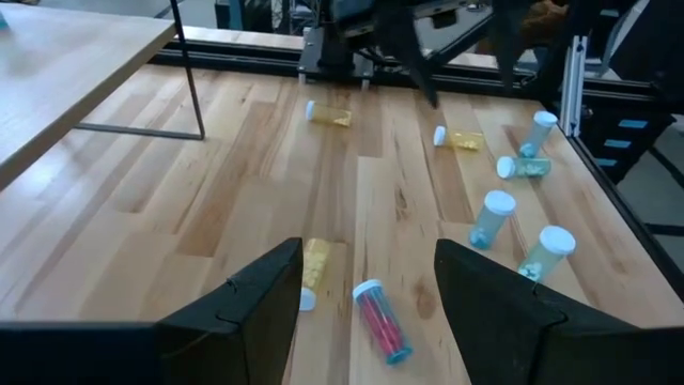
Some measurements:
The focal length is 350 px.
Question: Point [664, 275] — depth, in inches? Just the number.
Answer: 13.5

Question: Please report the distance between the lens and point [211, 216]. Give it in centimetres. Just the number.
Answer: 35.5

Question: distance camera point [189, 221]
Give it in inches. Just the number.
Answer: 13.7

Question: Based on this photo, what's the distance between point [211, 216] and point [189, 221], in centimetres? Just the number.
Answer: 2.1

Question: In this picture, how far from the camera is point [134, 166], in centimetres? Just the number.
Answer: 39.9

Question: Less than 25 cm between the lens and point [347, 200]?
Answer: no

